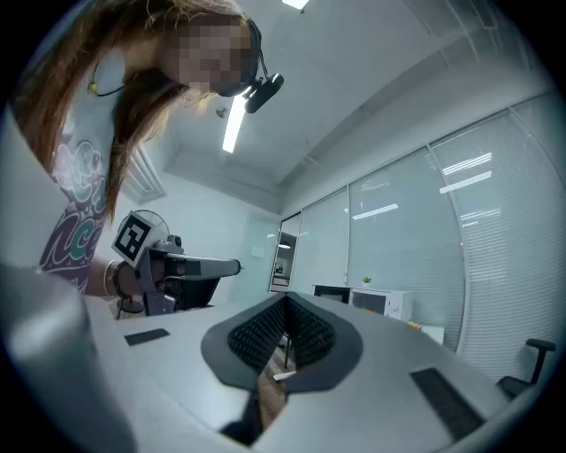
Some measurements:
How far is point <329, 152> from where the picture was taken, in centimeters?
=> roughly 224.7 centimeters
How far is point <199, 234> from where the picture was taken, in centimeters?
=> roughly 247.0 centimeters
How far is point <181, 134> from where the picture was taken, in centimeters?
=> roughly 211.6 centimeters
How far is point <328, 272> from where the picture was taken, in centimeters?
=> roughly 155.1 centimeters
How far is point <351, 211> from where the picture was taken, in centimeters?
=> roughly 151.7 centimeters
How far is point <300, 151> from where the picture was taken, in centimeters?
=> roughly 226.6 centimeters
